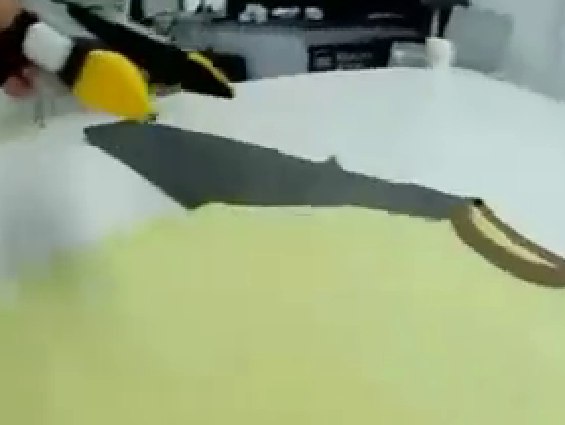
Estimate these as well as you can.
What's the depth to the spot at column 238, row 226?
about 12.2 inches
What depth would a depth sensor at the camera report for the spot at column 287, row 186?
about 14.5 inches
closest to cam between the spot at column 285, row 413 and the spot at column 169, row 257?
the spot at column 285, row 413
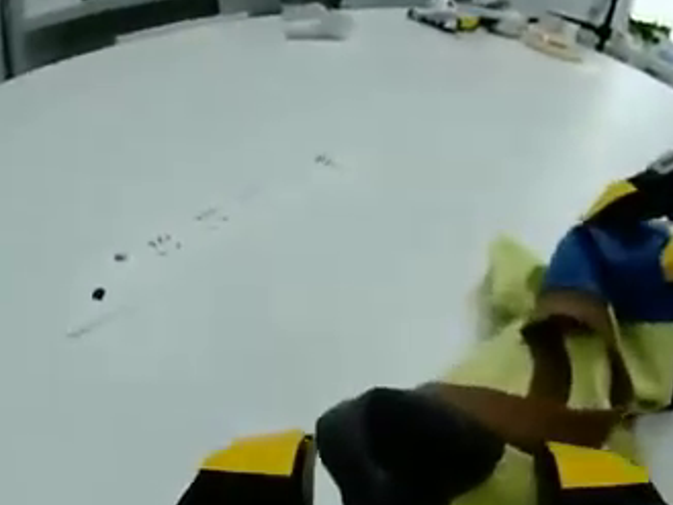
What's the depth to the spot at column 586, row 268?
about 7.6 inches
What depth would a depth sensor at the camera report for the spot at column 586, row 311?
about 7.0 inches
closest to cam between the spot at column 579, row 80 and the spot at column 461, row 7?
the spot at column 579, row 80
